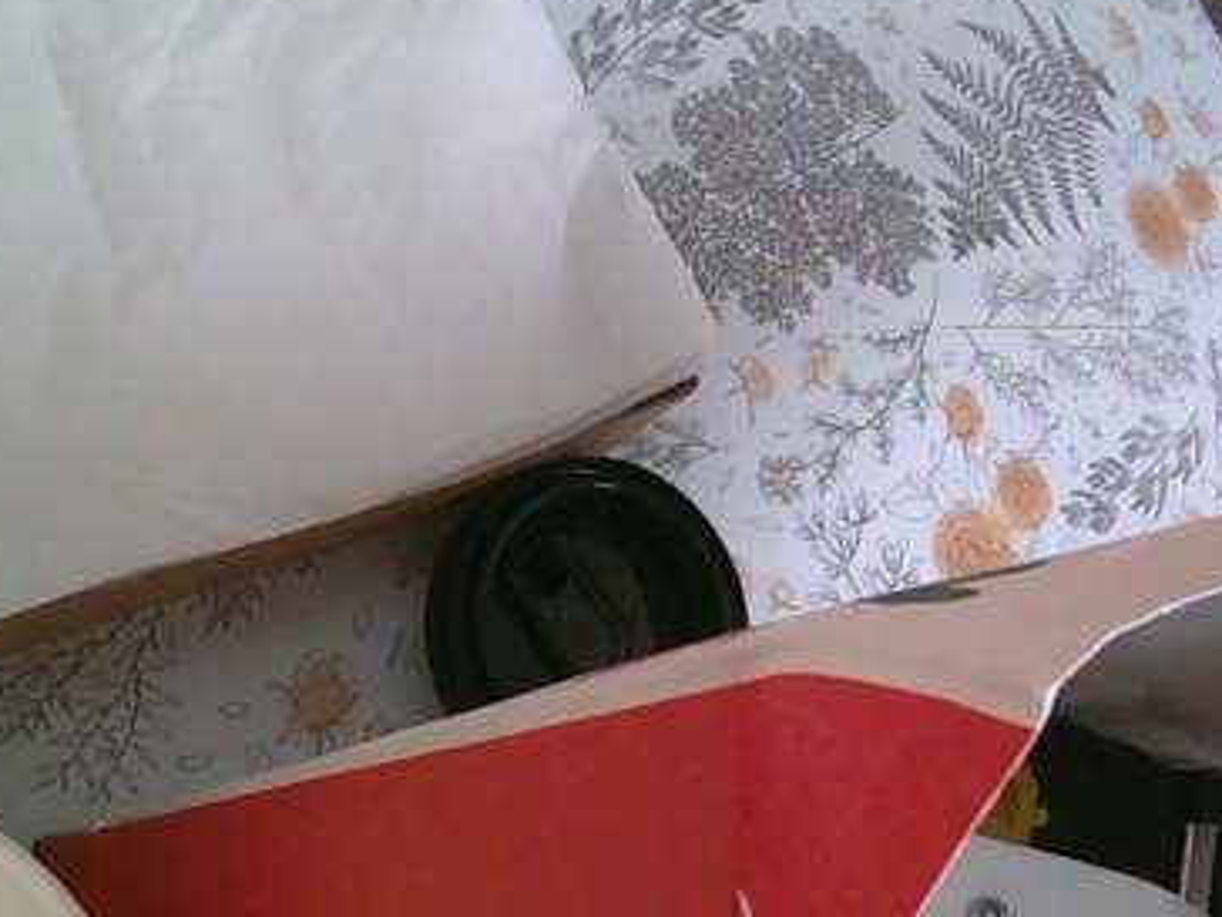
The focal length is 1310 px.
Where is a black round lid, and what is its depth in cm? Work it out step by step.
Position in the image: (589, 569)
Edge pixels: (426, 611), (709, 526)
Size in pixels = √((709 − 426)² + (611 − 526)²) = 295 px
Real size ≈ 8.3 cm
Depth = focal length × real size ÷ size in pixels = 1310 × 8.3 ÷ 295 = 36.9 cm
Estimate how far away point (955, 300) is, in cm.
49.9
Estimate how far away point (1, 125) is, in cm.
27.7
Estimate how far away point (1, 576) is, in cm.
24.7
